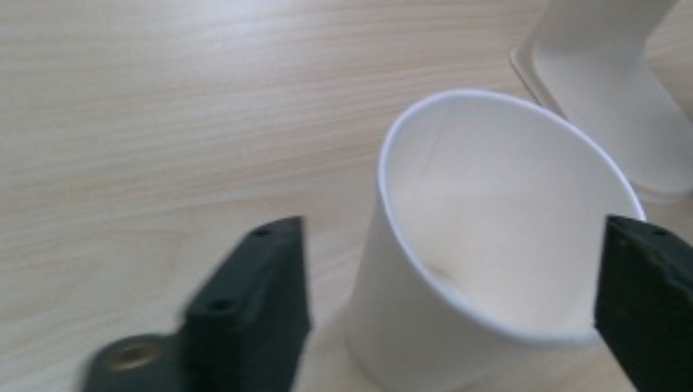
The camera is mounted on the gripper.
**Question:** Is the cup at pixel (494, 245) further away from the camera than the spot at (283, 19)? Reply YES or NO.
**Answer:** NO.

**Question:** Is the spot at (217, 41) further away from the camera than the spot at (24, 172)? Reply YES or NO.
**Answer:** YES.

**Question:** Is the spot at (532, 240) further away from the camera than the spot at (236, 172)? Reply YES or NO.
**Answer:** NO.

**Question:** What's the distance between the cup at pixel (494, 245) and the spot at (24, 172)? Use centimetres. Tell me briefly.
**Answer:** Roughly 18.0 cm.

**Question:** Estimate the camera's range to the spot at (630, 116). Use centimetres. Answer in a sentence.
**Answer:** I'd estimate 29.6 cm.

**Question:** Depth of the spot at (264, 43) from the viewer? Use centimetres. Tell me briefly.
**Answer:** About 27.7 cm.

